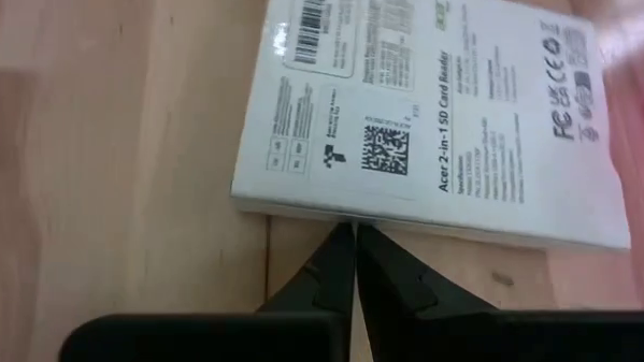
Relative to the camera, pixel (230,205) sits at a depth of 0.104 meters.
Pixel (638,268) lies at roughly 0.119 meters from the camera.
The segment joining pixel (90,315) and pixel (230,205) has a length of 0.046 meters.
